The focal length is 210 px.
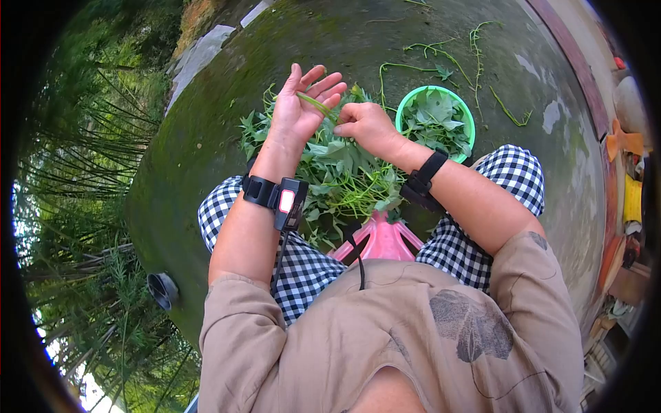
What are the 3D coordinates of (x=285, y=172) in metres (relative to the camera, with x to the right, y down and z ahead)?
(-0.074, -0.050, 0.288)

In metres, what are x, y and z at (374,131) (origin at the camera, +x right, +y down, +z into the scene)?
(0.050, -0.107, 0.280)

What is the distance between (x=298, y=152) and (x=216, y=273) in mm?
210

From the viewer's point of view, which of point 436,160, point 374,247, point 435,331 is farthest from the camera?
point 374,247

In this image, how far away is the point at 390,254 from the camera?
49.6cm

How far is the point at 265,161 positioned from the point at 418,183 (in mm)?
217

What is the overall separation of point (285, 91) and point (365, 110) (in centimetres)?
12.5

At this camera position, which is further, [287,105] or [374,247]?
[374,247]

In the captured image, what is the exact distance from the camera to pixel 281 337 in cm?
20.0

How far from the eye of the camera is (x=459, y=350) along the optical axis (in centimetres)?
14.7

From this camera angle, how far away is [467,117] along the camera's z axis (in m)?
0.59

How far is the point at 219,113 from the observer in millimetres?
777

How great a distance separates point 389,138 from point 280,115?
158 mm

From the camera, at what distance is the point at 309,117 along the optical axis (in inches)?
12.13

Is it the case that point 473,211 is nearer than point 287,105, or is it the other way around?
point 473,211

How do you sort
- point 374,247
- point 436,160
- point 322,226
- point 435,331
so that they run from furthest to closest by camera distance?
point 322,226
point 374,247
point 436,160
point 435,331

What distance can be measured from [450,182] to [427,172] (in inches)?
1.38

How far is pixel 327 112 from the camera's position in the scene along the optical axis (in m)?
0.33

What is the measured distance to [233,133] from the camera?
797mm

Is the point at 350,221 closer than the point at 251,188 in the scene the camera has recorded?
No

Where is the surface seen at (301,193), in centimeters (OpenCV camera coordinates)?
(-4.6, -1.8, 26.4)

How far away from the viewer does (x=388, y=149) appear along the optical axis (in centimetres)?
28.4

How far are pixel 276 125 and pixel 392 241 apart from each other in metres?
0.41
